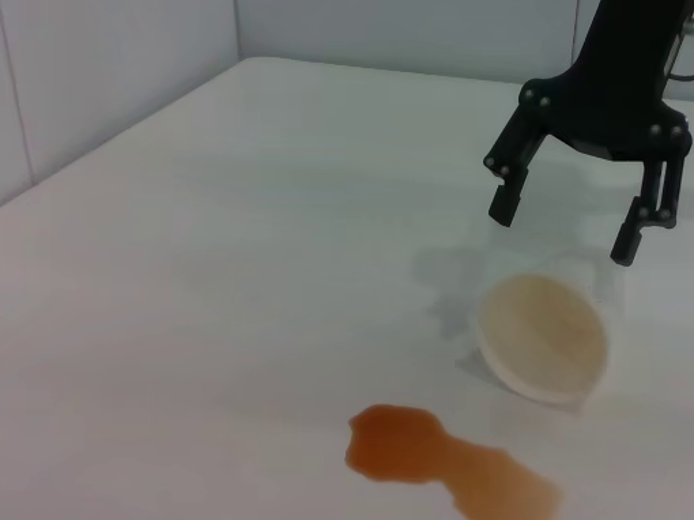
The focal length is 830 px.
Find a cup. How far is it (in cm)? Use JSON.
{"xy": [549, 336], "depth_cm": 47.3}
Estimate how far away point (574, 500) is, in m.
0.38
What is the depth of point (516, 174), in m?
0.45
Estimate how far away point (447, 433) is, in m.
0.41
